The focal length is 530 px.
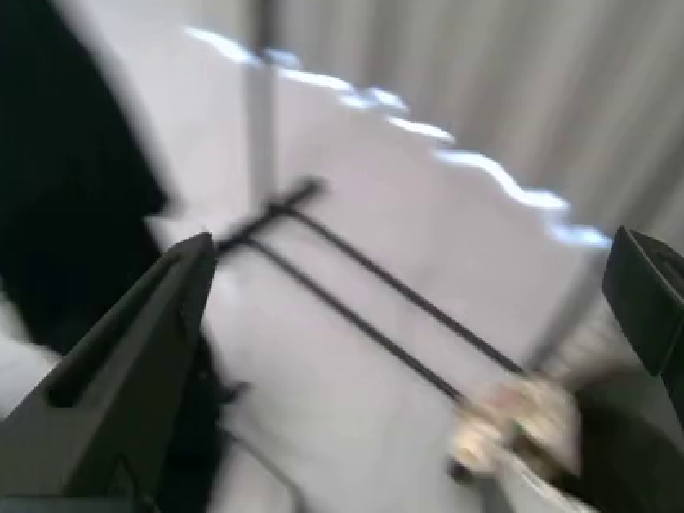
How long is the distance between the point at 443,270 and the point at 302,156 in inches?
20.60

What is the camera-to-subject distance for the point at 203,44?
1771 mm

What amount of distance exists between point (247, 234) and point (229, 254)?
65mm

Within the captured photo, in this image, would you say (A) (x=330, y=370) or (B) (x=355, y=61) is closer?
(A) (x=330, y=370)

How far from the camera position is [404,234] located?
137.4cm

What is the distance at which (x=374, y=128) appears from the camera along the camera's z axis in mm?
1597

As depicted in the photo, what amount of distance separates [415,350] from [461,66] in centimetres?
67.6

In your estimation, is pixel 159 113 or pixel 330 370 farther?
pixel 159 113

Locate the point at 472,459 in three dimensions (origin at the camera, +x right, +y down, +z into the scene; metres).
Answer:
(0.163, 0.253, 0.648)

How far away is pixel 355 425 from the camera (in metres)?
1.052

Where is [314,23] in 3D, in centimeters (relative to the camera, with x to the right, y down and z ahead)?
(-7.8, -66.3, 150.7)

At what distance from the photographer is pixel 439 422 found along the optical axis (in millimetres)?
1071

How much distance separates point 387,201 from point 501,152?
32.5cm

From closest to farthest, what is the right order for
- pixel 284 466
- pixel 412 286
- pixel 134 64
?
pixel 284 466
pixel 412 286
pixel 134 64

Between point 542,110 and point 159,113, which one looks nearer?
point 542,110

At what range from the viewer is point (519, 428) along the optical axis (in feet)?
1.895

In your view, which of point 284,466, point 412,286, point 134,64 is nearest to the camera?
point 284,466

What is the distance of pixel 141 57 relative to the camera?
171.8 centimetres

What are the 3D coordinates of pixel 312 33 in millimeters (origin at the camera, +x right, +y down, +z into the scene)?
(-84, -646, 1533)

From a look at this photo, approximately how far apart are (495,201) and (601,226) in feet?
1.019

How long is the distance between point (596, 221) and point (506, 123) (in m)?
0.316

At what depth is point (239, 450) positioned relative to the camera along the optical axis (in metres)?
1.002

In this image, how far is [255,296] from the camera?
121.4cm
